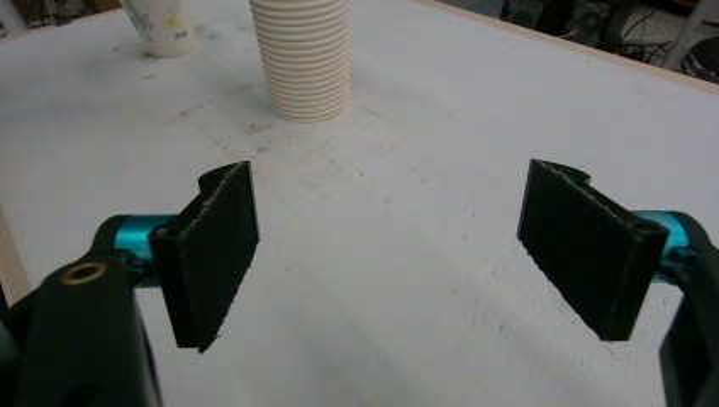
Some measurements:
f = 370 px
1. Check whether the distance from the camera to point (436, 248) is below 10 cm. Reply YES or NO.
NO
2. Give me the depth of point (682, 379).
6.0 cm
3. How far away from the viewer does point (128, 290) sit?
6.3 cm
